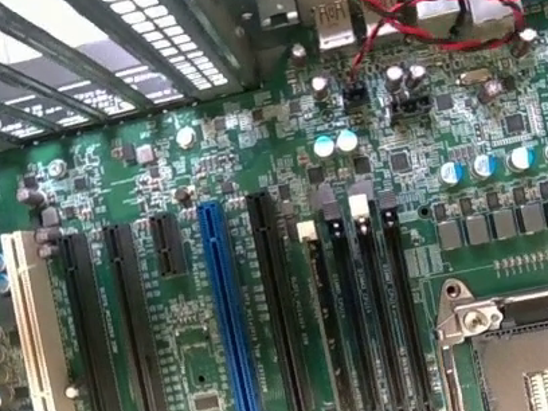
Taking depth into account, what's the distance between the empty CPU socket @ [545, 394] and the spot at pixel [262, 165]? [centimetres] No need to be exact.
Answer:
Best guess: 14 centimetres.
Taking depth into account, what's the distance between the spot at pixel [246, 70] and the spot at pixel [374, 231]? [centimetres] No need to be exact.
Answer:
Best guess: 8 centimetres.
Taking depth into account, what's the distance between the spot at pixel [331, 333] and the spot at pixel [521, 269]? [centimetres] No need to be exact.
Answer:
Best guess: 8 centimetres.
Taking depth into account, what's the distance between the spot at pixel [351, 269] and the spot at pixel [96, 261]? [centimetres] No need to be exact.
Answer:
Best guess: 11 centimetres.
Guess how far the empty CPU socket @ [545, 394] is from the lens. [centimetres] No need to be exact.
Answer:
About 19 centimetres.
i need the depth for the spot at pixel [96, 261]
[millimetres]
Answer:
The spot at pixel [96, 261] sits about 228 millimetres away.
